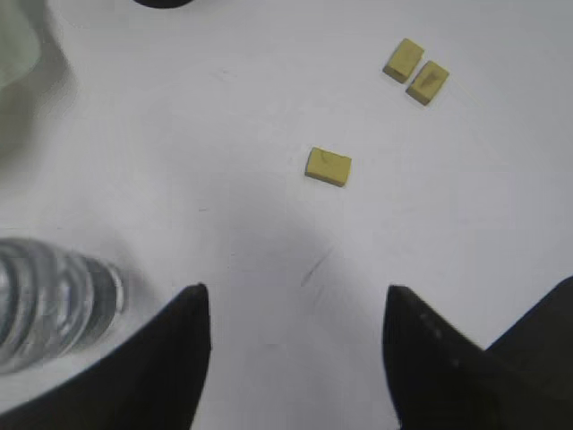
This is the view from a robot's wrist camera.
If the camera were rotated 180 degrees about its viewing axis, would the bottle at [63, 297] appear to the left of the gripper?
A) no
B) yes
A
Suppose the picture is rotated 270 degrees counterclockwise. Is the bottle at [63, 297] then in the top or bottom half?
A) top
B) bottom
A
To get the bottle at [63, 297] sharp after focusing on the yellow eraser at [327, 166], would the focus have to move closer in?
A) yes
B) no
A
